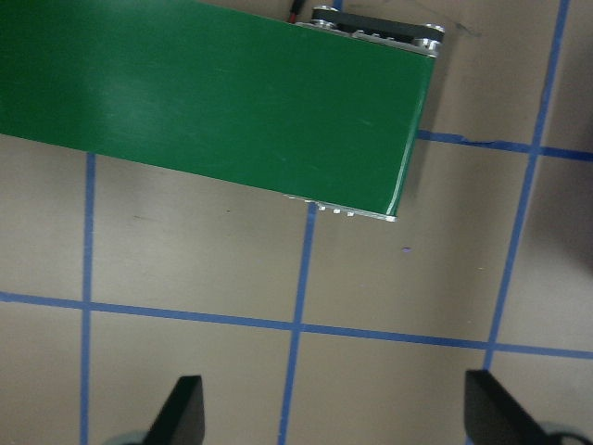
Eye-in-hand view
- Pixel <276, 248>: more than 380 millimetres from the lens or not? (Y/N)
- Y
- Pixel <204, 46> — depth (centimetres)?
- Somewhere near 38.6 centimetres.
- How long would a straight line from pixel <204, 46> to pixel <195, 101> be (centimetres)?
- Straight line: 4.9 centimetres.
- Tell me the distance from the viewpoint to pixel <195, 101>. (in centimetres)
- About 39.5 centimetres.
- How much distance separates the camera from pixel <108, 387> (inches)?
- I'd say 20.5 inches.
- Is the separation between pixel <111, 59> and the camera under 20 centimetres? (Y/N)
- N
